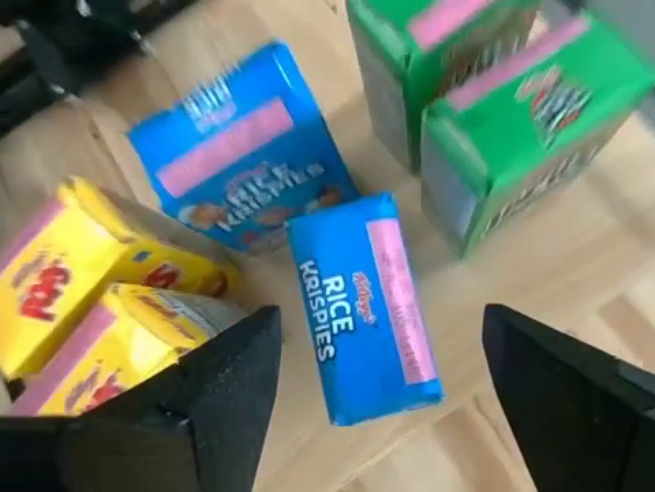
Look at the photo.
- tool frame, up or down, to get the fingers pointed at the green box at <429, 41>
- Up.
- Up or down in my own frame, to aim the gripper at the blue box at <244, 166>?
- Up.
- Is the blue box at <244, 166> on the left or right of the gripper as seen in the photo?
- Left.
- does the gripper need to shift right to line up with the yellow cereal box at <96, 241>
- No.
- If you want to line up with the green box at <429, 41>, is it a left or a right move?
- Right.
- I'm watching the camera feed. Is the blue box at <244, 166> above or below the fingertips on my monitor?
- Above.
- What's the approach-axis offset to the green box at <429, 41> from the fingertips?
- Roughly 8.2 cm.
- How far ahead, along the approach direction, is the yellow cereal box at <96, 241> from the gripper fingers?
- Roughly 6.0 cm.
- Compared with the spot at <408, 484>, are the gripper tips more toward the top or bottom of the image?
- Top.
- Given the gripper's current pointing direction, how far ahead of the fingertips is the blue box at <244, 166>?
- Roughly 7.4 cm.
